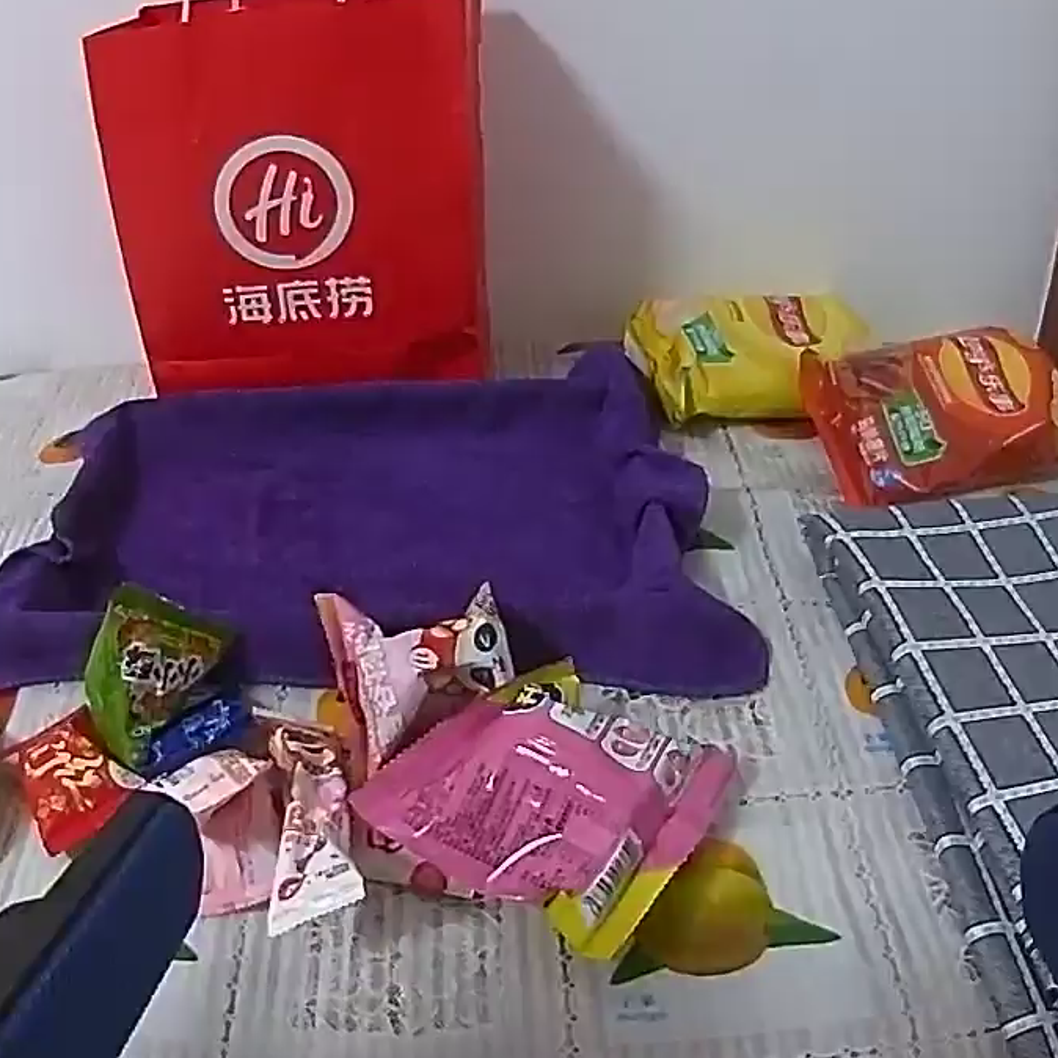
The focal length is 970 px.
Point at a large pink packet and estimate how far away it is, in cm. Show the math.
Pixel: (528, 799)
Edges: (389, 762), (694, 842)
Span in the image = √((694 - 389)² + (842 - 762)²) = 315 px
Real span ≈ 12.0 cm
Depth = focal length × real span / span in the image = 970 × 12.0 / 315 = 37.0 cm
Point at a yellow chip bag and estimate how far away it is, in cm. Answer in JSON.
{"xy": [729, 353], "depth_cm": 60.4}
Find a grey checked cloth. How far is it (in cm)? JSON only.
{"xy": [1033, 644], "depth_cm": 42.8}
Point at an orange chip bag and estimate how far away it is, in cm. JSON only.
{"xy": [964, 410], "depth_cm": 55.8}
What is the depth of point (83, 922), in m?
0.08
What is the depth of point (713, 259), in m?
0.70
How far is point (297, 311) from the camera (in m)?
0.56
